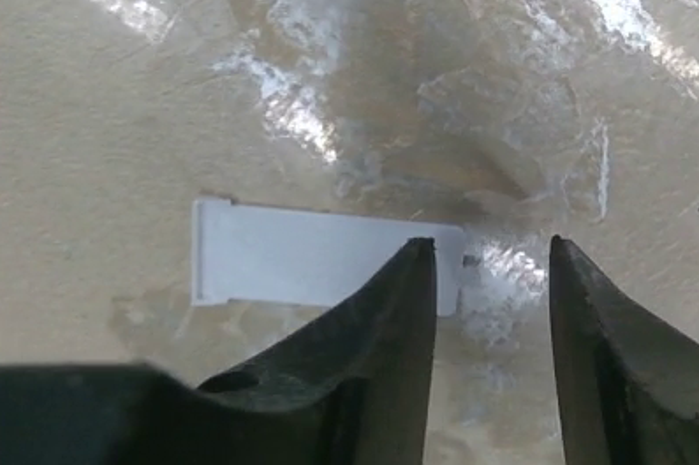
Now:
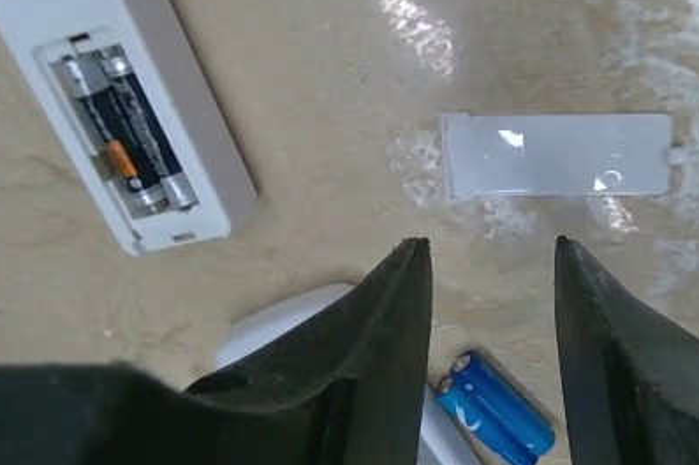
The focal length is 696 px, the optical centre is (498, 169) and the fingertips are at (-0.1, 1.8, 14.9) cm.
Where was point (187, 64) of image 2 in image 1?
out of view
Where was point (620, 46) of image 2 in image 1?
[354, 169]
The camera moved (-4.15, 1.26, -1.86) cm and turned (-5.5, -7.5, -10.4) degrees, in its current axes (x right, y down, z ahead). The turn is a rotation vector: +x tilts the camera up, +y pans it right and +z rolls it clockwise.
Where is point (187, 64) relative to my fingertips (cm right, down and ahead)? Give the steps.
In image 1: out of view, so can't triangulate
Depth by eye ~ 17.9 cm
Right of the camera = (x - centre x) * depth / focal length = (187 - 498) * 17.9 / 696 = -8.0 cm
Down from the camera = (y - centre y) * depth / focal length = (64 - 169) * 17.9 / 696 = -2.7 cm
Offset = (right, down, depth) - fingertips = (-8.0, -2.7, 17.9) - (-0.1, 1.8, 14.9) = (-7.9, -4.5, 3.0) cm
Is that point where the fingertips would close? no
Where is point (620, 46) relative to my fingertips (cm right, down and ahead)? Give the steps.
In image 1: (354, 169)
Lens distortion: small
Without the rotation = (354, 169) rotated by (5.5, 7.5, 10.4) degrees = (454, 85)
Parallax in x = 454 - 620 = -166 px
Pixels from centre = 454 - 498 = -44 px
Depth = (focal length * move right - pixels from centre * move ahead) / parallax = (696 * (-4.15) - (-44) * (-1.86)) / (-166) = (-2888.4 - 81.84) / (-166) = -2970.24 / (-166) = 17.9 cm
Right of the camera = (x - centre x) * depth / focal length = (620 - 498) * 17.9 / 696 = 3.1 cm
Down from the camera = (y - centre y) * depth / focal length = (46 - 169) * 17.9 / 696 = -3.2 cm
Offset = (right, down, depth) - fingertips = (3.1, -3.2, 17.9) - (-0.1, 1.8, 14.9) = (3.2, -5.0, 3.0) cm
Is that point where the fingertips would close? no
